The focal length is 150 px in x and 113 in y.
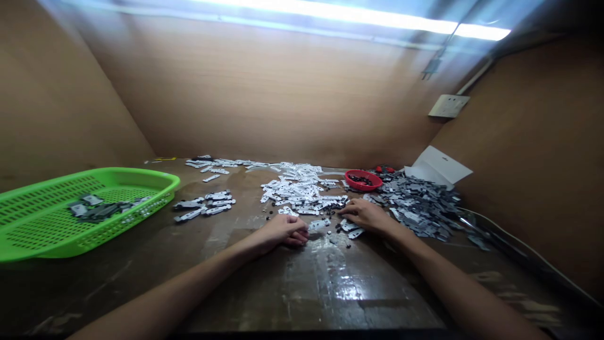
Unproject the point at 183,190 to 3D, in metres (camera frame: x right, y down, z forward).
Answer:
(-0.391, 0.093, 0.474)

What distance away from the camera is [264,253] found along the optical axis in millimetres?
274

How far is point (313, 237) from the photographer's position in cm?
36.3

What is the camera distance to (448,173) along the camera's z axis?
1.823 ft

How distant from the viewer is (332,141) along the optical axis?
2.100 feet

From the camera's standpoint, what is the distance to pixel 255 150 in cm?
67.2

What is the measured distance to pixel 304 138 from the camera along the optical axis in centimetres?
63.4

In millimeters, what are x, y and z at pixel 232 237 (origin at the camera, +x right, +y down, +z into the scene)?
(-164, 205, 334)

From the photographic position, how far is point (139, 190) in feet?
1.49

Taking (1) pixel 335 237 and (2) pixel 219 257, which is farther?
(1) pixel 335 237

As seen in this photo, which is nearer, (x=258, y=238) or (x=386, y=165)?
(x=258, y=238)

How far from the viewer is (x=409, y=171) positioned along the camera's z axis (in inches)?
27.23

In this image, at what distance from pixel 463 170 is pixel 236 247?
73.3 centimetres

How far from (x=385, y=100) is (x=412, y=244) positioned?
58.3 centimetres

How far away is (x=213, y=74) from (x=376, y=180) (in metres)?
0.75

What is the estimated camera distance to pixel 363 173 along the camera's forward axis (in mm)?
646

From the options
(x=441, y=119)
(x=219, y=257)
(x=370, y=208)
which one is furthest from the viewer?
(x=441, y=119)

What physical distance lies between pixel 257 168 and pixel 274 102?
35.5 centimetres

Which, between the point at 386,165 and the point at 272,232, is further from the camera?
the point at 386,165

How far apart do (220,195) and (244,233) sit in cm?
18.2

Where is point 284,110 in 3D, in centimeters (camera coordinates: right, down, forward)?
(-7.9, -29.8, 56.7)

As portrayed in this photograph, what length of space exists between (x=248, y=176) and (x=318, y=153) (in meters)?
0.33

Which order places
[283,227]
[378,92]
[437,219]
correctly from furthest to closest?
1. [378,92]
2. [437,219]
3. [283,227]
